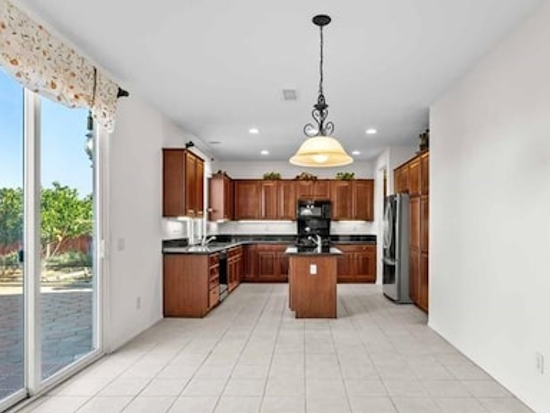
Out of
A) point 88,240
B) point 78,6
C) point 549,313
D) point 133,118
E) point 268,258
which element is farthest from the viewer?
point 268,258

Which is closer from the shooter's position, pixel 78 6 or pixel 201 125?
pixel 78 6

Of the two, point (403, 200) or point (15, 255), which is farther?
point (403, 200)

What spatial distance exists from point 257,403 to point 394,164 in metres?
5.66

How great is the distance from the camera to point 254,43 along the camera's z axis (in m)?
3.45

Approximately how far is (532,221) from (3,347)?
4118 millimetres

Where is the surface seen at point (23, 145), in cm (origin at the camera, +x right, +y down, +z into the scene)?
(-176, -42, 320)

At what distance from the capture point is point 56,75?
3242 mm

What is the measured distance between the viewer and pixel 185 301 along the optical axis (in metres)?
5.70

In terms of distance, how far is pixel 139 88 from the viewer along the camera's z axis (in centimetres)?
469

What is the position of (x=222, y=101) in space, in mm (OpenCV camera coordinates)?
(-587, -1213, 5082)

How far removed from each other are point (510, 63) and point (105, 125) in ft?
11.2

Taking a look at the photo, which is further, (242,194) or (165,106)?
(242,194)

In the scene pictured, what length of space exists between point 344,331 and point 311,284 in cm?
91

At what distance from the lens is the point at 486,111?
354 cm

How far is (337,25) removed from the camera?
3.07m

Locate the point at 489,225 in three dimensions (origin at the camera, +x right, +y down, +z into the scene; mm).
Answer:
(1768, 161, 3401)

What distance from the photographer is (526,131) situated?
2.87 meters

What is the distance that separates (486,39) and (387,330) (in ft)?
10.5

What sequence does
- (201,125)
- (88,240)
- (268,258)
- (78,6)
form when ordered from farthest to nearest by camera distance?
(268,258) > (201,125) > (88,240) > (78,6)

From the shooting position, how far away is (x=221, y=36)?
3.34 metres

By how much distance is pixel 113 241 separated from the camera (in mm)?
4353

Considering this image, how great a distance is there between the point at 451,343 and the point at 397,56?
283cm
